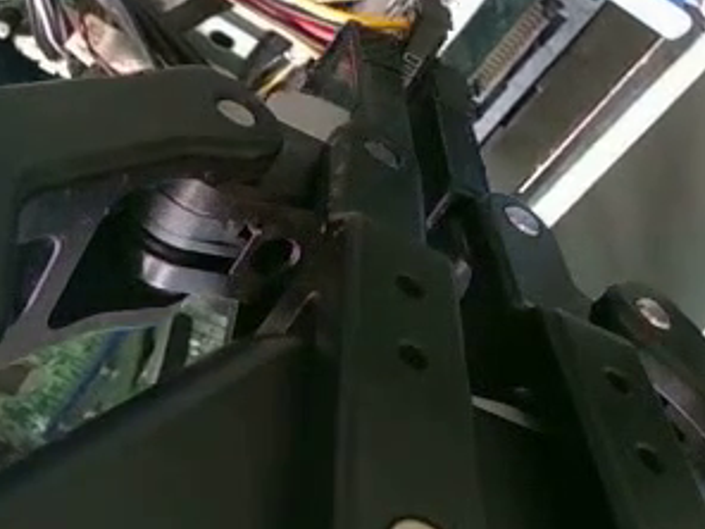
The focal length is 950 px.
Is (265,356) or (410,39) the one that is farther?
(410,39)

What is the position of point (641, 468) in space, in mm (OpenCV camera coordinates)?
(25, 17, 85)

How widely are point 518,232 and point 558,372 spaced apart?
0.034m

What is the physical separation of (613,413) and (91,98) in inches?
2.39

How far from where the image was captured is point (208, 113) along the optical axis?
0.107 m

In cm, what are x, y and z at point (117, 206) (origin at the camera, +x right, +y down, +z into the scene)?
(-2.6, -0.7, 10.6)

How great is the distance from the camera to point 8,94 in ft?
0.300

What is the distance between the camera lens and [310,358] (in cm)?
8.6

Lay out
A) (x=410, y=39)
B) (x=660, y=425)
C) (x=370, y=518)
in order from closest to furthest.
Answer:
(x=370, y=518) < (x=660, y=425) < (x=410, y=39)

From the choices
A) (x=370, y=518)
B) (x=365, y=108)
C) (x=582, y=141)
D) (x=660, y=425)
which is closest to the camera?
(x=370, y=518)

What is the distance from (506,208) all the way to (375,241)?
39 millimetres

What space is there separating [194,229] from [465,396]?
4.0 centimetres

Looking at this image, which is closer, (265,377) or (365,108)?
(265,377)

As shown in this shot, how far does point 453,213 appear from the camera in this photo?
5.17 inches

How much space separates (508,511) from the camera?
8.3 cm

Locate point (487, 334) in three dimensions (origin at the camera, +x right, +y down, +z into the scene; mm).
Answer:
(16, 8, 113)

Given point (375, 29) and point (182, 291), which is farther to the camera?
point (375, 29)

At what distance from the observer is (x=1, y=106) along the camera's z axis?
0.294 feet

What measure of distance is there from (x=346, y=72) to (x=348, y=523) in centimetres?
8.7

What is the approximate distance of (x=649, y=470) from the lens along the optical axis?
8.5cm

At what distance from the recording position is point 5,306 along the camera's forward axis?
0.238 ft

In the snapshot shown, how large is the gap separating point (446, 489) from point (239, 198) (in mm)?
47

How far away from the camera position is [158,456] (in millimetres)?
71
